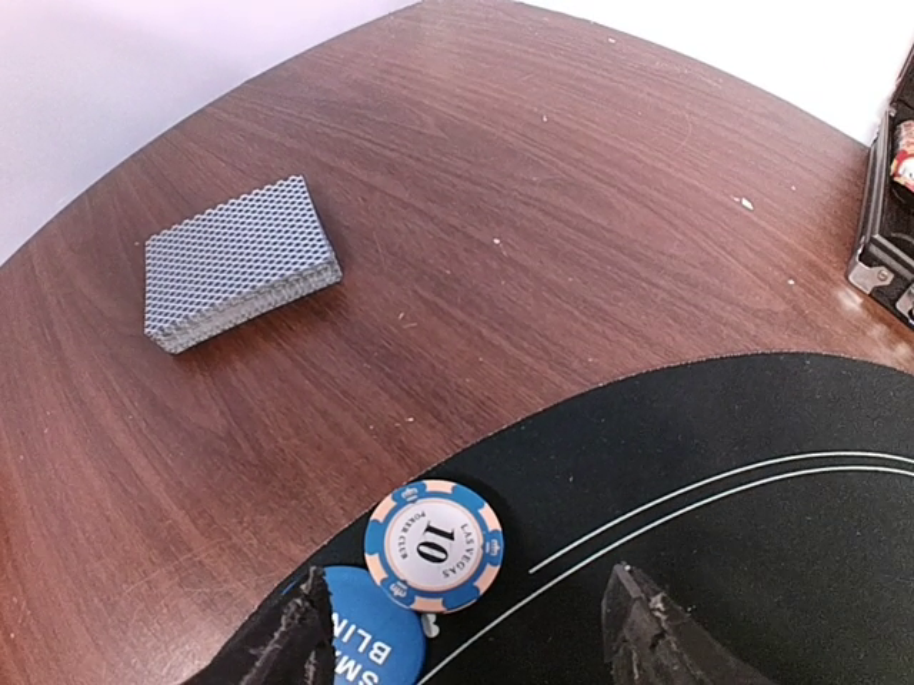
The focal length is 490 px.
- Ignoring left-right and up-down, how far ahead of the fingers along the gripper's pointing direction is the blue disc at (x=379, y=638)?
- 1.3 cm.
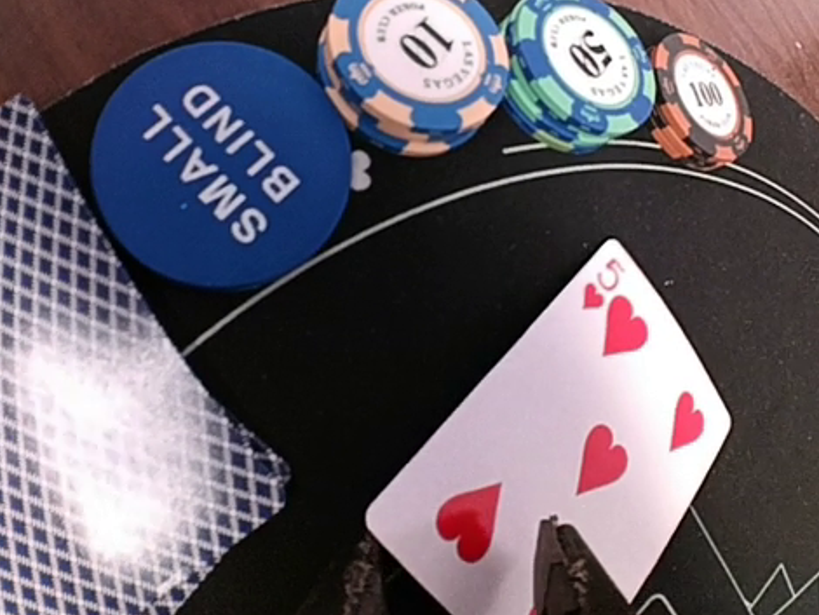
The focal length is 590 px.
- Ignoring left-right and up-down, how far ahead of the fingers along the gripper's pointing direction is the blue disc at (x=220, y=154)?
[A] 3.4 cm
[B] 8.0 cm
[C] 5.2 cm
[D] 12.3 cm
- [A] 3.4 cm
